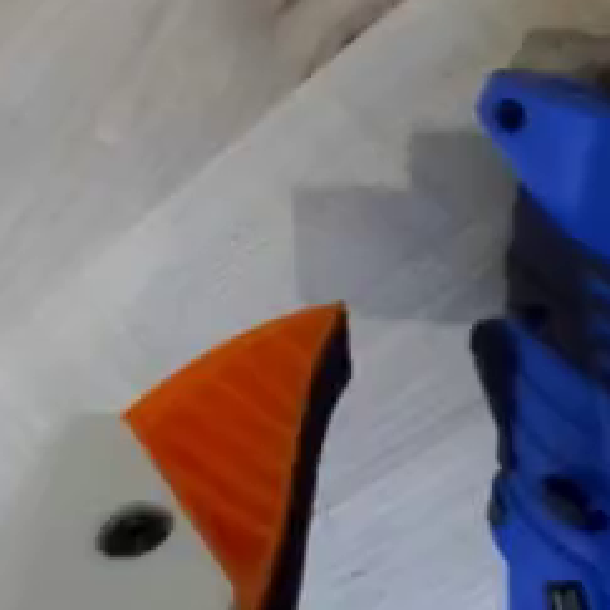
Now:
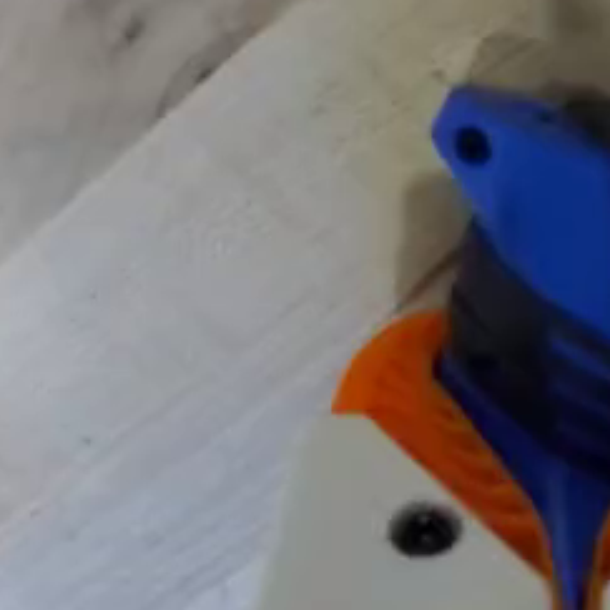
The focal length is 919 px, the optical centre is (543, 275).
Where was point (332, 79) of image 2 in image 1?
[462, 46]
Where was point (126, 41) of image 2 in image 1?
[286, 5]
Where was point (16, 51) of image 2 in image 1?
[191, 13]
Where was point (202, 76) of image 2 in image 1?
[348, 39]
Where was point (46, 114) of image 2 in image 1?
[211, 70]
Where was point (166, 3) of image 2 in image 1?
out of view
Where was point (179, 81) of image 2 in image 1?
[328, 44]
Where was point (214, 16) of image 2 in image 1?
out of view
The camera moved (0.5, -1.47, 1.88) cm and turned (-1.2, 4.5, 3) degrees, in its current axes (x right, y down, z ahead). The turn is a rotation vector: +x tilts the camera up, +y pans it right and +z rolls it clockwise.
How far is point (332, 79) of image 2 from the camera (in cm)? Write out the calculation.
Match in image 1: (462, 46)
Lens distortion: small
With the camera's turn undone = (462, 46) rotated by (1.2, -4.5, -3) degrees = (375, 29)
Disparity in y = 29 - 79 = -50 px
Pixels from centre = 29 - 275 = -246 px
Depth = (focal length · move down - pixels from centre · move ahead) / disparity = (919 · (-1.47) - (-246) · 1.88) / (-50) = (-1350.93 - (-462.48)) / (-50) = -888.45 / (-50) = 17.8 cm
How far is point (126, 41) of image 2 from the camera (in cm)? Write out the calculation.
Match in image 1: (286, 5)
Lens distortion: small
With the camera's turn undone = (286, 5) rotated by (1.2, -4.5, -3) degrees = (189, -7)
Disparity in x = 189 - 126 = 63 px
Pixels from centre = 189 - 543 = -354 px
Depth = (focal length · move right - pixels from centre · move ahead) / disparity = (919 · 0.5 - (-354) · 1.88) / 63 = (459.5 - (-665.52)) / 63 = 1125.02 / 63 = 17.9 cm
